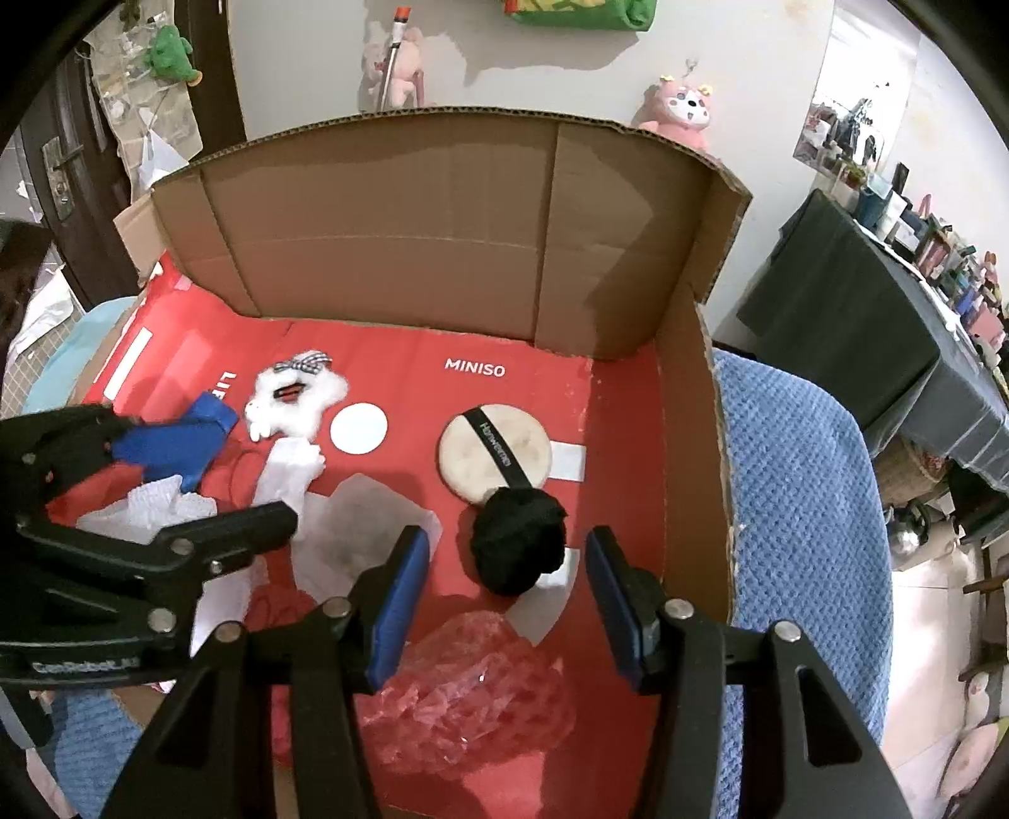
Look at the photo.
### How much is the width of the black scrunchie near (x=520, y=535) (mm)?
about 37 mm

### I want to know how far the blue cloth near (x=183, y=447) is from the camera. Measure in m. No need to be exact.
about 0.17 m

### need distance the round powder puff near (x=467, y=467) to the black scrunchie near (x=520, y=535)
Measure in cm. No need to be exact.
about 5 cm

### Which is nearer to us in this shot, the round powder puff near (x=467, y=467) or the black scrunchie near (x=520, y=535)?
the black scrunchie

